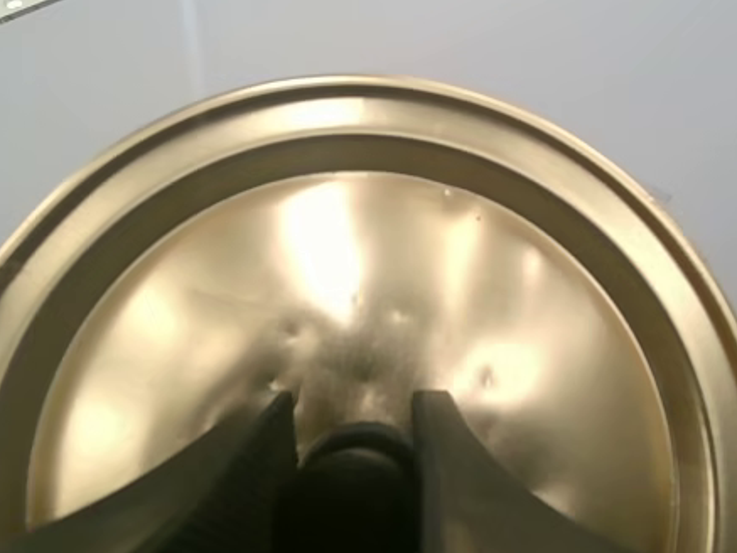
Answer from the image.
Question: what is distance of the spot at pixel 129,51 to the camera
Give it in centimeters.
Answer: 34.5 centimeters.

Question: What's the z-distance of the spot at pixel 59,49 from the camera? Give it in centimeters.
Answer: 34.8 centimeters.

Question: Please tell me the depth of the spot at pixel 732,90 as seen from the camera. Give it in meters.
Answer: 0.320 meters.

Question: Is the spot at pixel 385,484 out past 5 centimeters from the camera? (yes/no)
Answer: Yes.

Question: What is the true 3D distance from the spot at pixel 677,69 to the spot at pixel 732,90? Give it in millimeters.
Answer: 30 millimeters.

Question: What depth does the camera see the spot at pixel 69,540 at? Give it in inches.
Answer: 2.8 inches.

